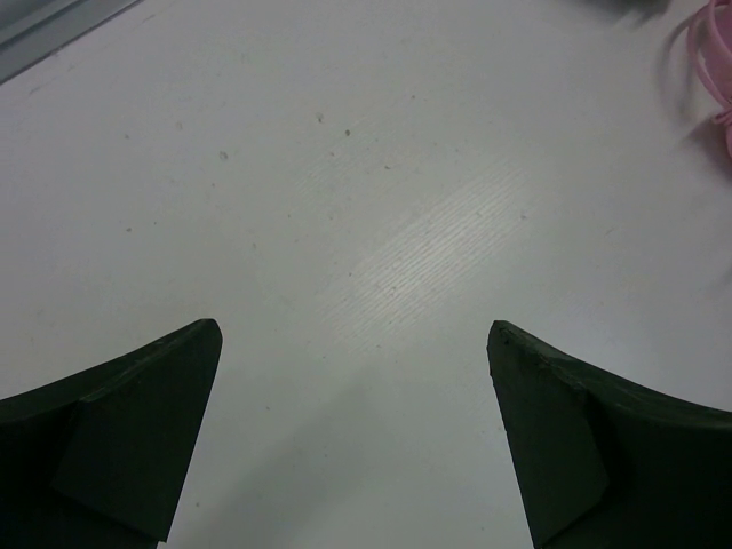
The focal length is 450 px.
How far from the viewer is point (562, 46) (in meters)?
0.422

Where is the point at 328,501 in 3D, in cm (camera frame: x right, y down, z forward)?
(-2.8, 17.4, 33.7)

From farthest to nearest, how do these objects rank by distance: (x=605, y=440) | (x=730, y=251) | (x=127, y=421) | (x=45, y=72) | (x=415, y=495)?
(x=730, y=251)
(x=45, y=72)
(x=415, y=495)
(x=127, y=421)
(x=605, y=440)

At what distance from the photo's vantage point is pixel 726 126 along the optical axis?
421 millimetres

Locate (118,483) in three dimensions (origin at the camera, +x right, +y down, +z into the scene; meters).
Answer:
(-0.051, 0.043, 0.091)

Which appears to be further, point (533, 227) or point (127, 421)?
point (533, 227)

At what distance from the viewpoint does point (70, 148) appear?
0.361 meters

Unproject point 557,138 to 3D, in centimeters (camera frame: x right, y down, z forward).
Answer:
(17.6, -12.4, 40.6)

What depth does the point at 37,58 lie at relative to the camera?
0.376m

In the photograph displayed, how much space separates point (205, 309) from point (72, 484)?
0.933 ft

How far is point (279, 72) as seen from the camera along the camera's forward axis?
39.1cm

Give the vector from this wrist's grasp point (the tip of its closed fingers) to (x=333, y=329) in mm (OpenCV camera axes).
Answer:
(-20, 28, 209)

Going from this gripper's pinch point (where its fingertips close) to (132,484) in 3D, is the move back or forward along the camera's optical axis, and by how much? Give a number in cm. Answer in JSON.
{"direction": "back", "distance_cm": 5.3}

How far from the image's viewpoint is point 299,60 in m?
0.394

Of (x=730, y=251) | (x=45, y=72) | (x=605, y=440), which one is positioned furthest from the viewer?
(x=730, y=251)

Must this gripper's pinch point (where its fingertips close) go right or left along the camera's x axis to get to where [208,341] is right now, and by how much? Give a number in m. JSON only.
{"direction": "left", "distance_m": 0.045}

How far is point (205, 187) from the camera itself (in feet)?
1.205

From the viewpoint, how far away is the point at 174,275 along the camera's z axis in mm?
353

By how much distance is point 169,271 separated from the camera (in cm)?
35.3

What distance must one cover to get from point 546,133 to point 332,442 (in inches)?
12.91

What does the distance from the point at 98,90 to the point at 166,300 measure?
0.188 metres

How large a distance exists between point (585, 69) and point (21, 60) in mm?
503

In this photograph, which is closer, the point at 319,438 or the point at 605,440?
the point at 605,440

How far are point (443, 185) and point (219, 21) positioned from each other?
0.808 ft

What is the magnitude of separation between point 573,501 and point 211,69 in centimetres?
41.1

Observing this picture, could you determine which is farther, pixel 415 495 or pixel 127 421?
pixel 415 495

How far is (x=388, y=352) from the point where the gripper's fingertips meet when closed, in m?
0.217
